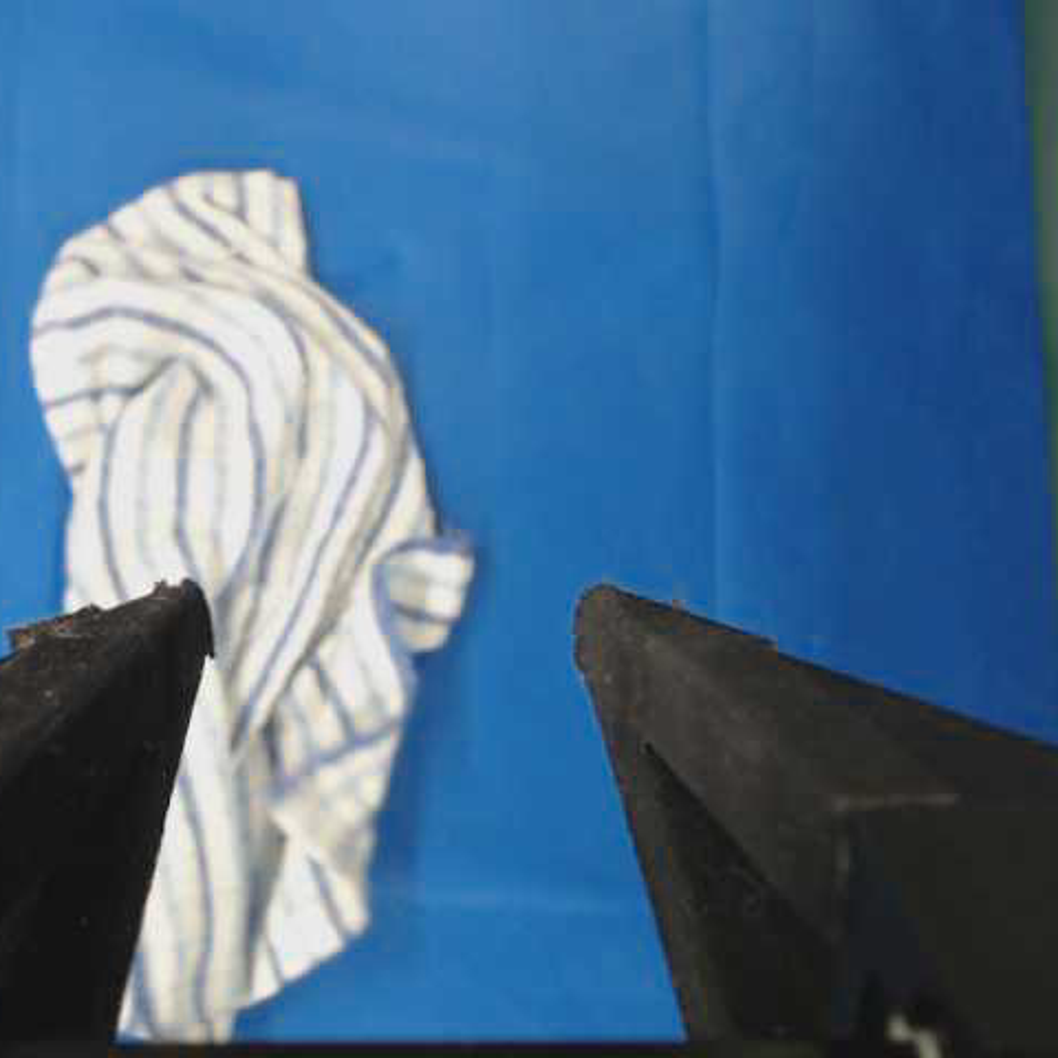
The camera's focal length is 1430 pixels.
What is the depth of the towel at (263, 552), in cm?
50.5
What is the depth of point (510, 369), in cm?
54.5
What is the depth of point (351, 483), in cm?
50.3
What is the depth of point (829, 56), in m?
0.555
